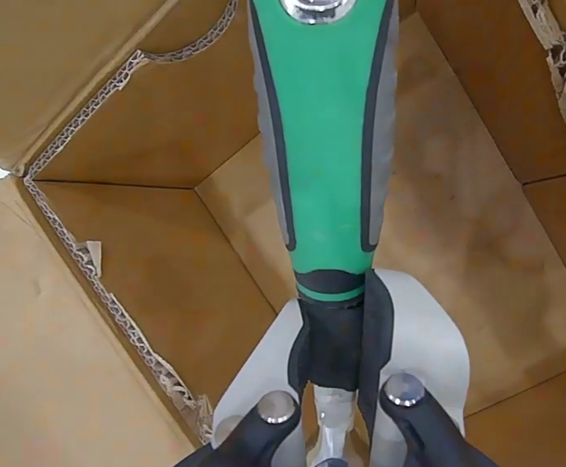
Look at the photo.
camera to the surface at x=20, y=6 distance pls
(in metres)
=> 0.162 metres.
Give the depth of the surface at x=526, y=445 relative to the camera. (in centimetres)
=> 22.5 centimetres.
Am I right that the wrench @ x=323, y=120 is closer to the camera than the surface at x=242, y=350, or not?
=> Yes.
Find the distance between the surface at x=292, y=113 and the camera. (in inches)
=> 3.4 inches.
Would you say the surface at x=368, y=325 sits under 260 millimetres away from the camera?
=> Yes.
